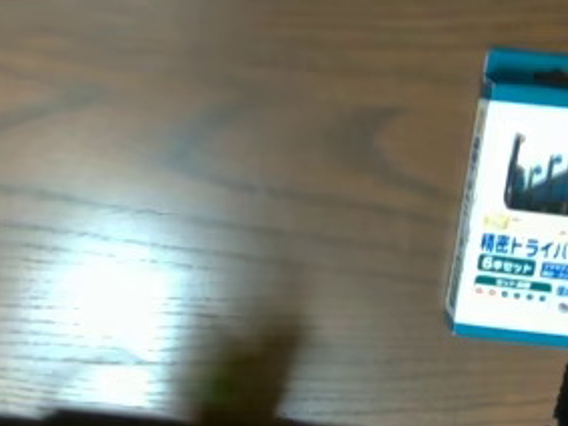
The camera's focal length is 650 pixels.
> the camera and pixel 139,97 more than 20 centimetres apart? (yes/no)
Yes.
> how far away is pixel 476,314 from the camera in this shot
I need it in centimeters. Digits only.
34.8
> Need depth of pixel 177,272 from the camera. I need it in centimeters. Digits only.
36.9
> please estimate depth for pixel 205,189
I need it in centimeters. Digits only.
35.7
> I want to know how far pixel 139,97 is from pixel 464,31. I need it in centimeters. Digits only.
17.4
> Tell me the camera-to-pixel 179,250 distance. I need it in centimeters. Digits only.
36.6
